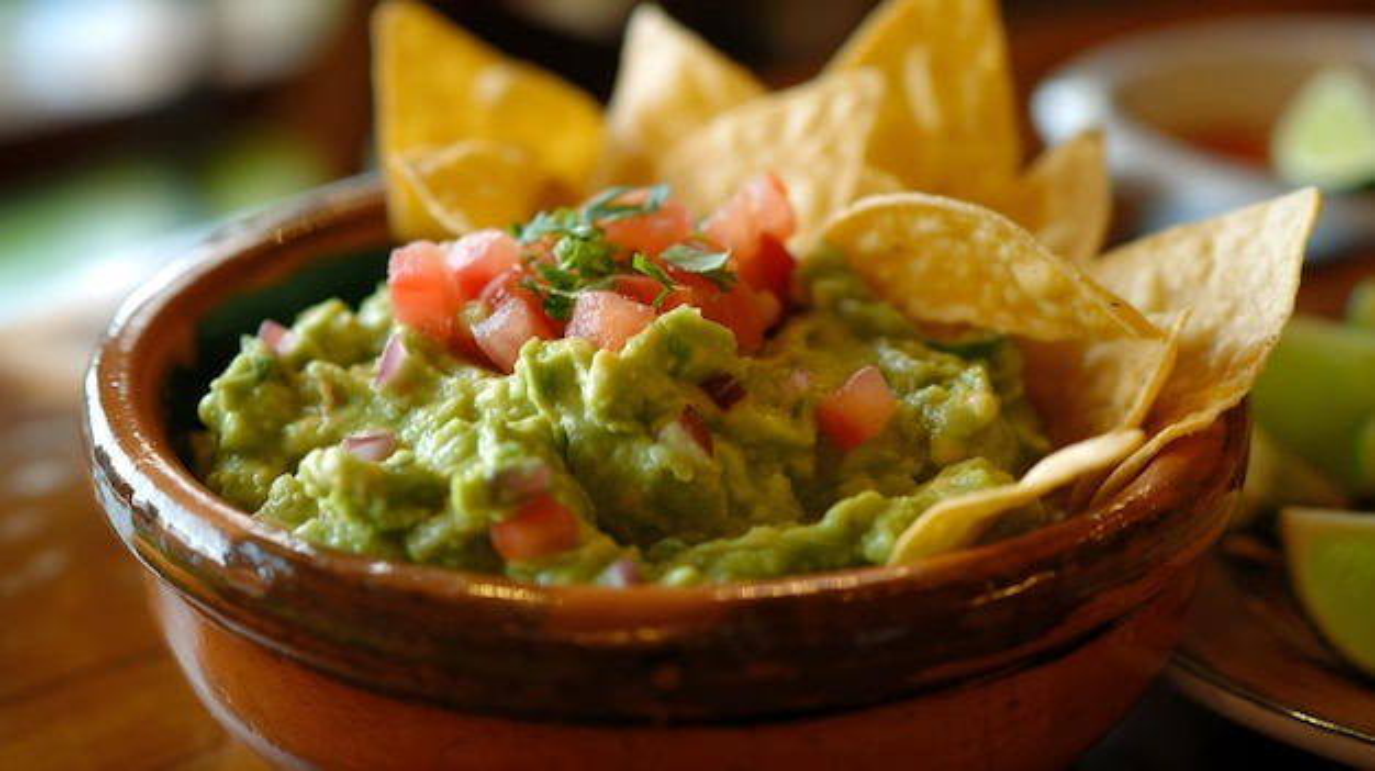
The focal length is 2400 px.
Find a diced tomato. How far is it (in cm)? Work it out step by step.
Pixel: (422, 291)
Edge pixels: (407, 244), (440, 341)
Size in pixels = sqrt((440 - 407)^2 + (341 - 244)^2) = 102 px
Physical size ≈ 1.6 cm
Distance from the camera = focal length * physical size / size in pixels = 2400 * 1.6 / 102 = 37.6 cm
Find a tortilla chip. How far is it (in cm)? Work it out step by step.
Pixel: (976, 269)
Edge pixels: (831, 220), (1160, 334)
Size in pixels = sqrt((1160 - 831)^2 + (334 - 220)^2) = 348 px
Physical size ≈ 5.7 cm
Distance from the camera = focal length * physical size / size in pixels = 2400 * 5.7 / 348 = 39.3 cm
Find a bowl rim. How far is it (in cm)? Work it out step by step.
Pixel: (277, 552)
Edge pixels: (84, 403), (1244, 464)
Size in pixels = sqrt((1244 - 84)^2 + (464 - 403)^2) = 1162 px
Physical size ≈ 17.2 cm
Distance from the camera = focal length * physical size / size in pixels = 2400 * 17.2 / 1162 = 35.5 cm
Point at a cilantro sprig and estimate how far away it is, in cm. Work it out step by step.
Pixel: (605, 255)
Edge pixels: (528, 251), (728, 251)
Size in pixels = 728 - 528 = 200 px
Physical size ≈ 3.2 cm
Distance from the camera = focal length * physical size / size in pixels = 2400 * 3.2 / 200 = 38.4 cm
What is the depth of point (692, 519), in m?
0.35
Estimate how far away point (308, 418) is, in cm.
37.8
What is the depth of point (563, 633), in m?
0.32
